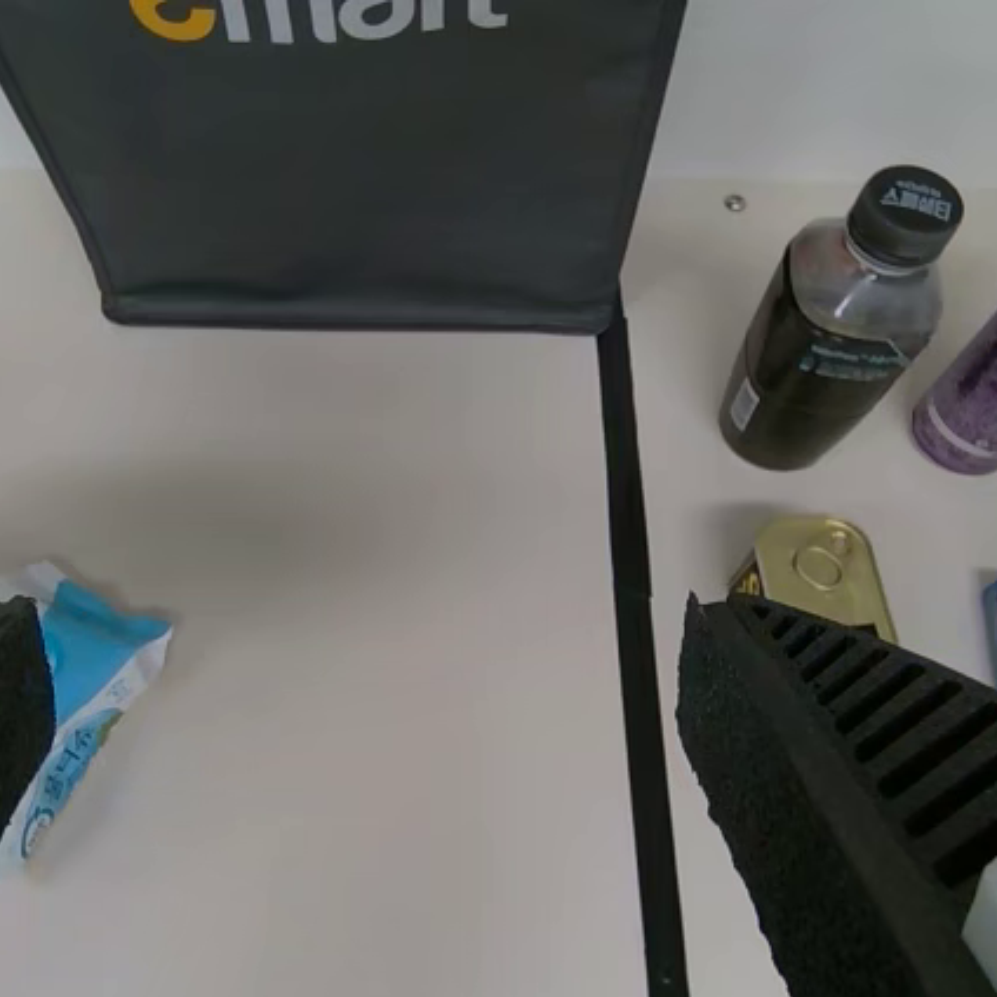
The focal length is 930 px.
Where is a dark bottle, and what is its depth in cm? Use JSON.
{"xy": [850, 306], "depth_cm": 39.5}
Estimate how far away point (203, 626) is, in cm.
46.2
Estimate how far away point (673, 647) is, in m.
0.463
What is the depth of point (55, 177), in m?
0.449
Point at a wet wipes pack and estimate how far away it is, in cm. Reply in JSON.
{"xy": [104, 652], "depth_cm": 41.2}
